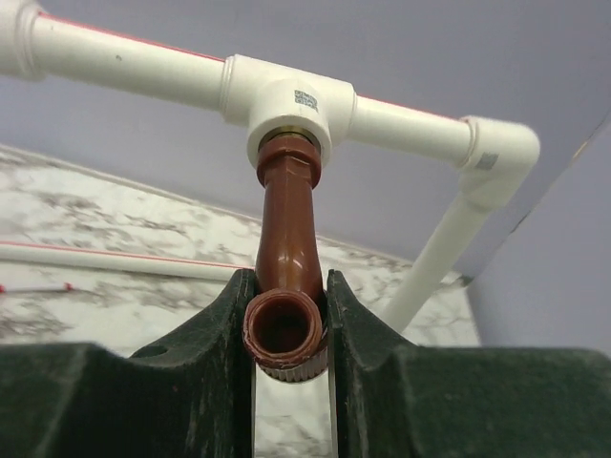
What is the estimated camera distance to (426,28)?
476 mm

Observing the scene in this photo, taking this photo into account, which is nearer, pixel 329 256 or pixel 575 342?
pixel 575 342

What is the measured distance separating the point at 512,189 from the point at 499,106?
38.6cm

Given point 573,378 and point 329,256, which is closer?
point 573,378

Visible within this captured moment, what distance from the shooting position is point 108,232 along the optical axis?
576 mm

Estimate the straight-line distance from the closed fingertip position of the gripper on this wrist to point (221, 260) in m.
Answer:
0.468

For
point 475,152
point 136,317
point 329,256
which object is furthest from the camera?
point 329,256

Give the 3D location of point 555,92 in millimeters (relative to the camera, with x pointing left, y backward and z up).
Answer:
(-340, -510, 193)

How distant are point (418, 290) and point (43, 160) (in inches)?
26.91

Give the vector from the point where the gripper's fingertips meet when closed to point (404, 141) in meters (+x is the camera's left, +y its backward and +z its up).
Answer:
(-0.054, -0.041, 0.065)

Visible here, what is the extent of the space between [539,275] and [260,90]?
22.74 inches

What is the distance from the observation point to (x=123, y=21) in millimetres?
506

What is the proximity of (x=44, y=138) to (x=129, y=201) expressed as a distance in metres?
0.188

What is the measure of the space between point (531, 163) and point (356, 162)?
0.417 meters

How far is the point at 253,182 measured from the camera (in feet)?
2.154

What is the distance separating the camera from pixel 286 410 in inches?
17.74

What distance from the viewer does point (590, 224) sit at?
510mm

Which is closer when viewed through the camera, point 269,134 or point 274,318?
point 274,318

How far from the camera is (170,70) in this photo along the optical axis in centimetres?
16.1

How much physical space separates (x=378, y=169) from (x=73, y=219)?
0.488 metres

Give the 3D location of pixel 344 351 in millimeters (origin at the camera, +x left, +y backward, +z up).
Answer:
(-7, -74, -24)

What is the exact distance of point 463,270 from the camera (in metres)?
0.739

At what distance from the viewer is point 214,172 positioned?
0.650 m

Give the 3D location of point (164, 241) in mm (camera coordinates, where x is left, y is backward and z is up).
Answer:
(228, -593, -16)

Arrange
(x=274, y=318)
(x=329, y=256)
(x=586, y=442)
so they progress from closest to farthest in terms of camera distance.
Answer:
(x=586, y=442) < (x=274, y=318) < (x=329, y=256)

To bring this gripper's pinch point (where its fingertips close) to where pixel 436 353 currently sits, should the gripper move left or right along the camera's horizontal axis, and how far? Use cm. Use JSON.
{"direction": "right", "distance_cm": 1.8}

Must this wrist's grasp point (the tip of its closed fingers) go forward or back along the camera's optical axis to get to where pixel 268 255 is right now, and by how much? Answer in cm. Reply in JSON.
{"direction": "back", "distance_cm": 2.8}
